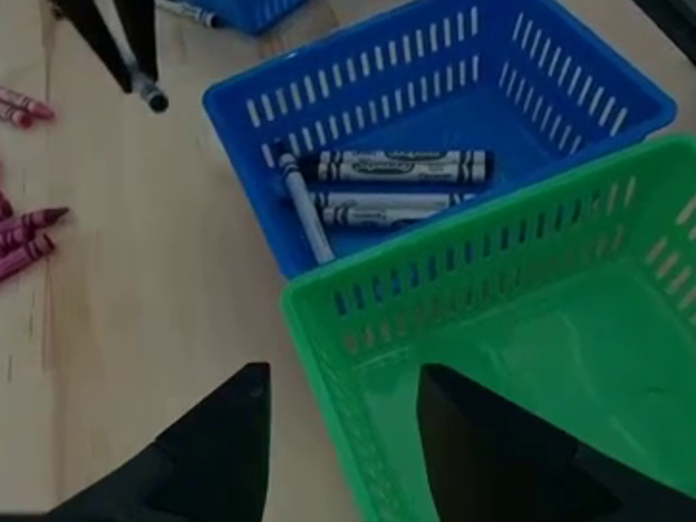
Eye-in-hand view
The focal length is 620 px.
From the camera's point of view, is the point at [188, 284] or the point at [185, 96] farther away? The point at [185, 96]
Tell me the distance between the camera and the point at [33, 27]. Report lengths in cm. 41.7 cm
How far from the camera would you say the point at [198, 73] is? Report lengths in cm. 36.6 cm
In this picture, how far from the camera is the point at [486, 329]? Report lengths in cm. 25.1 cm
